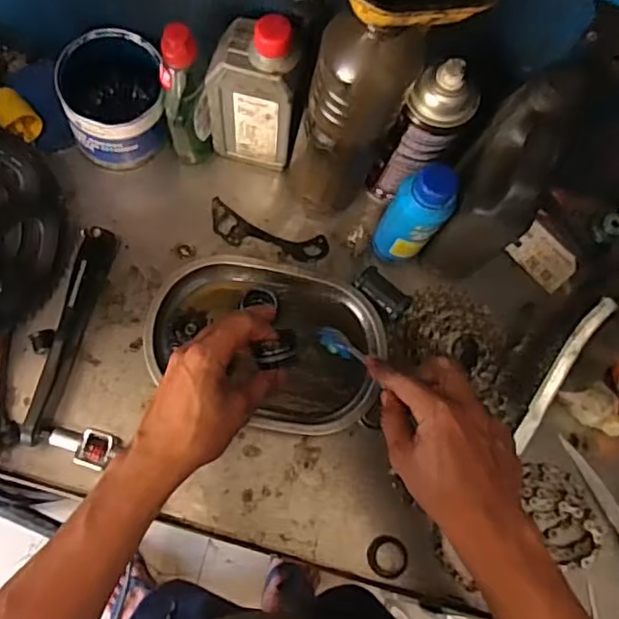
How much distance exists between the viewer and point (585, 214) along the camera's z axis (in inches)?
26.22

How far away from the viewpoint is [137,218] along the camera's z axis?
628 mm

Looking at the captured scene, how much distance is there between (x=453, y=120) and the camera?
1.673 ft

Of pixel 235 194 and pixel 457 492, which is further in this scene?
pixel 235 194

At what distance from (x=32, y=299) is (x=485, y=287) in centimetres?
54.0

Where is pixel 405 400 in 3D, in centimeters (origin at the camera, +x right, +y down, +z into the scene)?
(7.3, 7.0, 48.5)

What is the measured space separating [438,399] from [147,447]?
214 mm

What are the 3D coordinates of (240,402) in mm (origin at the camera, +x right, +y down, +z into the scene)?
(-52, 70, 458)

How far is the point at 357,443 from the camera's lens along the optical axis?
582 mm

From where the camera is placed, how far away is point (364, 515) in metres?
0.56

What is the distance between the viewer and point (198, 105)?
566 millimetres

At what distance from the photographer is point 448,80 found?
48.2cm

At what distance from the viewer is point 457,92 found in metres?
0.49

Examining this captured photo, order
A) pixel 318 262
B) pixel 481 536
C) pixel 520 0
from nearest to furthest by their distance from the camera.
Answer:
pixel 481 536, pixel 520 0, pixel 318 262

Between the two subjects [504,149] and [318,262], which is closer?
[504,149]

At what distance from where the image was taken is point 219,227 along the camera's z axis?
622mm

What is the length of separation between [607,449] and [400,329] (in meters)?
0.22

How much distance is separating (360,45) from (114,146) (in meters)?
0.28

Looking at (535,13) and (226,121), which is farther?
(226,121)

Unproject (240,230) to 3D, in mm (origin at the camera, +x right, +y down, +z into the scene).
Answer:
(-72, -81, 623)

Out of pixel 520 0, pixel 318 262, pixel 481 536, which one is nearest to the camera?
pixel 481 536

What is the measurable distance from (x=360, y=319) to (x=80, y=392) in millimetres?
275

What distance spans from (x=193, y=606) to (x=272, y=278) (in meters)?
0.39
